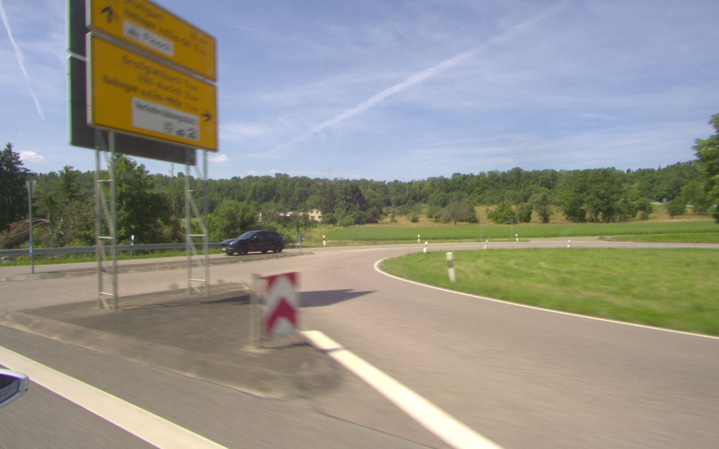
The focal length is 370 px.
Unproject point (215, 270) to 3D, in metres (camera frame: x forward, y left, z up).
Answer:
(15.53, 5.95, -1.83)

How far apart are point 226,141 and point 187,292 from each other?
355 centimetres

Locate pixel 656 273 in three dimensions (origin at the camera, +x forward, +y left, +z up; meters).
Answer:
(17.77, -14.14, -2.24)

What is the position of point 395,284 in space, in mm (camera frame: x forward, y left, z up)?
(12119, -1181, -1865)

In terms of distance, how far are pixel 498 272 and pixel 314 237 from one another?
186 ft

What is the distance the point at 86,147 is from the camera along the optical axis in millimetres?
6721

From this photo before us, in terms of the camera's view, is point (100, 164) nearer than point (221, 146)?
Yes

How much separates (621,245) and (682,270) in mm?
29462

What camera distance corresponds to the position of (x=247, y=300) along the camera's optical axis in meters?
7.86

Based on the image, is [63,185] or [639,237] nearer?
[63,185]

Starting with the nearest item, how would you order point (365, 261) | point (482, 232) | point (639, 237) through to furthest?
point (365, 261) → point (639, 237) → point (482, 232)

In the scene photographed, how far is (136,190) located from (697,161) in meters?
39.6

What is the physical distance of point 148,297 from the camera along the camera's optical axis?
801 centimetres

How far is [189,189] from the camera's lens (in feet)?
28.8

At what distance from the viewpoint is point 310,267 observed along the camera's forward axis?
17.6 m

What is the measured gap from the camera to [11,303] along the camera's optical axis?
8204 mm

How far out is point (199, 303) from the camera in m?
7.34

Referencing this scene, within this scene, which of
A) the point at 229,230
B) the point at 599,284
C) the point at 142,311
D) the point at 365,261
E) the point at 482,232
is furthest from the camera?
the point at 482,232

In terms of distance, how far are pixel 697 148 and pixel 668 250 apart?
1824 cm

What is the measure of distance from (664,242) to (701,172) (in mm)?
25683

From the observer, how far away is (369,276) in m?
14.3

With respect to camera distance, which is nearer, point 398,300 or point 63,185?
point 398,300

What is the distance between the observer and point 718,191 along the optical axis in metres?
24.7
